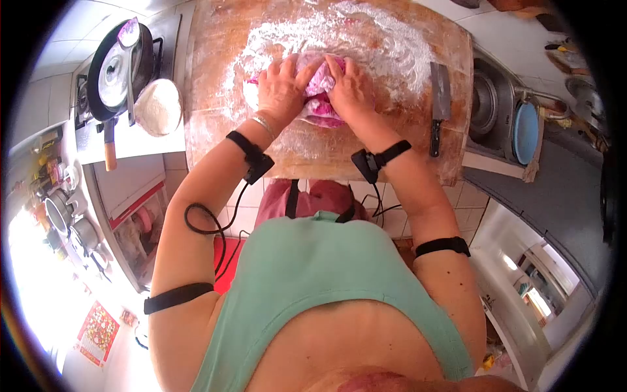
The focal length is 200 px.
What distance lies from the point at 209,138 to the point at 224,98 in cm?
11.2

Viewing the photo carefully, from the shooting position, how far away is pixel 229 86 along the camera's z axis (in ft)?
1.339

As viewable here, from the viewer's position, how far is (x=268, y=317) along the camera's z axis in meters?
0.169

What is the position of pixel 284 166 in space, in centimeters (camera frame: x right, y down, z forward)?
(-7.0, -7.9, 50.9)

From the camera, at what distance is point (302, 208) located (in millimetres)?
480

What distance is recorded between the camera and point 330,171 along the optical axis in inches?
20.78

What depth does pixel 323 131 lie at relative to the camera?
1.569 feet

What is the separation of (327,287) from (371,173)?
26.4 centimetres

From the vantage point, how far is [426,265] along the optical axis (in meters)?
0.250

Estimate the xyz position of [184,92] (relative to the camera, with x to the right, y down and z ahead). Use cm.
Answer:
(-33.6, -27.6, 39.8)

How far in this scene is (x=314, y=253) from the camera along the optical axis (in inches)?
9.61

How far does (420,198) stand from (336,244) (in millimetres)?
176

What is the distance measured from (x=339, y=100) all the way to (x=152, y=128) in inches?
19.69

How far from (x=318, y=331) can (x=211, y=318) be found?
0.110 meters

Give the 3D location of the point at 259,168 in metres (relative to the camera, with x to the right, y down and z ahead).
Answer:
(-0.105, -0.057, 0.391)

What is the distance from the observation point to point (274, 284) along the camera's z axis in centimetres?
20.4

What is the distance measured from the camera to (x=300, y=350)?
147 millimetres
